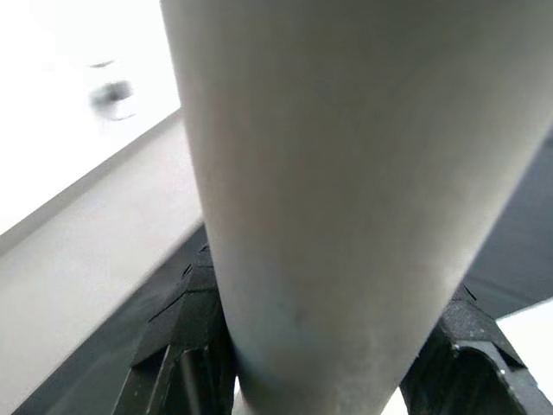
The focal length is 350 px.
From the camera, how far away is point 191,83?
4.2 cm

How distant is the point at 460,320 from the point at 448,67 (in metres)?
0.049

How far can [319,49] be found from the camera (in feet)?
0.109

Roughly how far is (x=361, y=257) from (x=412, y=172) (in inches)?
0.55

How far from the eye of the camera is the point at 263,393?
0.066m

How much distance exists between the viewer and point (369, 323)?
55mm

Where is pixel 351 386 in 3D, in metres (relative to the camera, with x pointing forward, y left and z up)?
(0.061, -0.014, -0.032)

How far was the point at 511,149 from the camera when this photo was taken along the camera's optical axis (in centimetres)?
4.0

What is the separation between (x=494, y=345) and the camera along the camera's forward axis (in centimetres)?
6.1

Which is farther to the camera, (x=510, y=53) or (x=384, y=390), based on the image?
(x=384, y=390)

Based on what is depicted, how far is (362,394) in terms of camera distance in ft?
0.208

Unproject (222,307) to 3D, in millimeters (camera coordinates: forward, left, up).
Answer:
(63, 9, -19)

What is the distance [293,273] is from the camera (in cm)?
5.1

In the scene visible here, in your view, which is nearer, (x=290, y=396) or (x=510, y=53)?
(x=510, y=53)

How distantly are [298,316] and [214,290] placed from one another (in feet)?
0.065

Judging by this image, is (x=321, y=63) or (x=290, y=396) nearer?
(x=321, y=63)

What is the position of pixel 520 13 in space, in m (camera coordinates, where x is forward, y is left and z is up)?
(0.032, -0.023, 0.017)

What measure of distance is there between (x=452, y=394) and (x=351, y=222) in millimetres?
44

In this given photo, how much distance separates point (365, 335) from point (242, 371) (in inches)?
1.02

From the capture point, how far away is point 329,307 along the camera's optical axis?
5.4 cm
